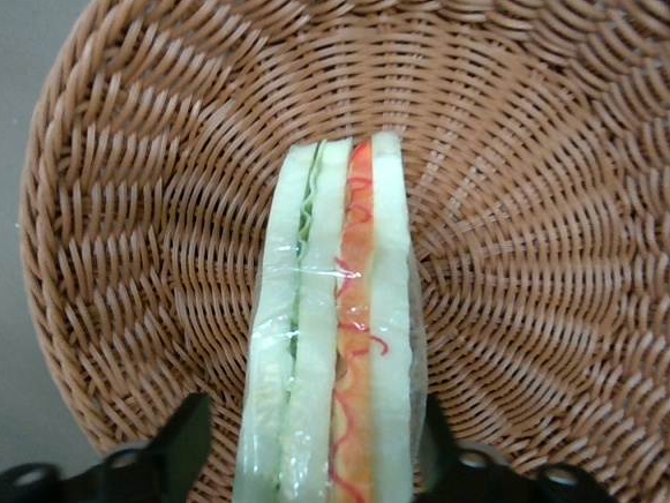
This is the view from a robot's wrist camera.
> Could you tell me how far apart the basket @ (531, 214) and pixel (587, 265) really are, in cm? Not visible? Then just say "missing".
3.5 cm.
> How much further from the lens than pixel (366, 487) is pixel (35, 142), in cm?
5.7 cm.
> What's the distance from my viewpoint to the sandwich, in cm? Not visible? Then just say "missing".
13.4 cm.
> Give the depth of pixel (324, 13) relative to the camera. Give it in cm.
18.6 cm.
